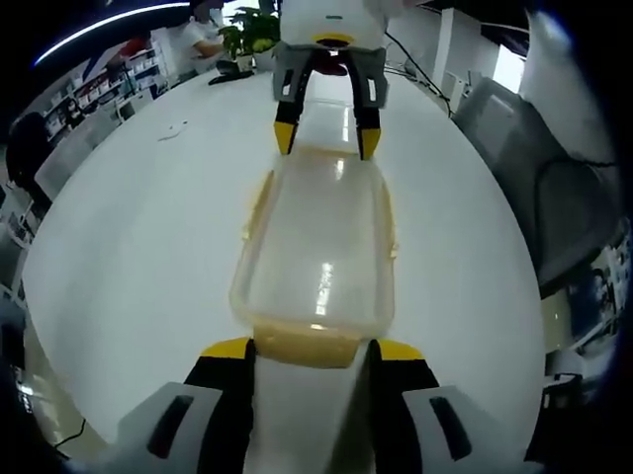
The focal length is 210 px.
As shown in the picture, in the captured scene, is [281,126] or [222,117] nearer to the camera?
[281,126]

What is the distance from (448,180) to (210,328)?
0.298 m

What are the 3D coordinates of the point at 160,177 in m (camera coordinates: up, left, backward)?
(0.093, 0.213, -0.222)

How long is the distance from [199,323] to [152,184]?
0.704ft

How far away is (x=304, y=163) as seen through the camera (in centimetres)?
22.0

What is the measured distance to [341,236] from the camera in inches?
6.59

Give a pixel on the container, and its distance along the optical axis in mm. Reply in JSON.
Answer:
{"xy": [315, 252], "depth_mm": 159}

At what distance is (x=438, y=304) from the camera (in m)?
0.137

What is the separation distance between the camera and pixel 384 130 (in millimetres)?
278

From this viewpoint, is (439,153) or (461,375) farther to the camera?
(439,153)

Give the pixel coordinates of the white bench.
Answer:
[130, 247]

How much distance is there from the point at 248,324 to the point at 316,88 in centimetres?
51.9

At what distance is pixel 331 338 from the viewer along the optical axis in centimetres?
11.4

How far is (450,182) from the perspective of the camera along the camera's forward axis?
0.217 metres

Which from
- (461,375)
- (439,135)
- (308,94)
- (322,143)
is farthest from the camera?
(308,94)

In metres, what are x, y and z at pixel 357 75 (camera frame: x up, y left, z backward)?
(0.148, -0.038, -0.137)

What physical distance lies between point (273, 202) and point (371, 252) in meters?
0.097

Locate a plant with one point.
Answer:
(249, 24)

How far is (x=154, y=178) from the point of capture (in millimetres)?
222

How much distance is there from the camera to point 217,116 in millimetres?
324
